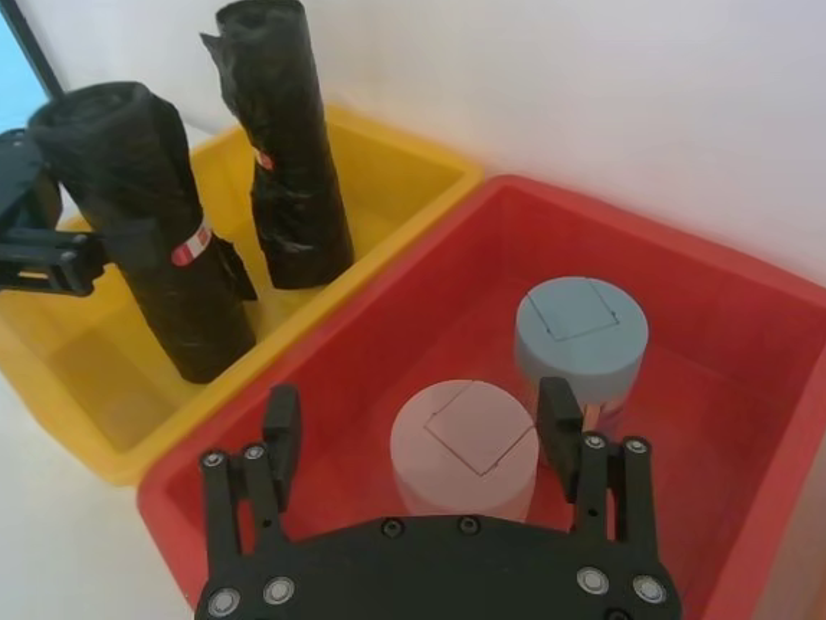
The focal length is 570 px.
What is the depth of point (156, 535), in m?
0.19
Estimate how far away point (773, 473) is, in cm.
18.2
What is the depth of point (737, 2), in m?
0.21
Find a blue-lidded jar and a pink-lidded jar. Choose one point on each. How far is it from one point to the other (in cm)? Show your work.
Blue-lidded jar: at (582, 334), depth ≈ 21.3 cm
Pink-lidded jar: at (464, 452), depth ≈ 18.4 cm
Gap across the image ≈ 6.0 cm
Depth gap = 21.3 - 18.4 = 2.9 cm
Distance = sqrt(gap across the image^2 + depth gap^2) = sqrt(6.0^2 + 2.9^2) = 6.7 cm
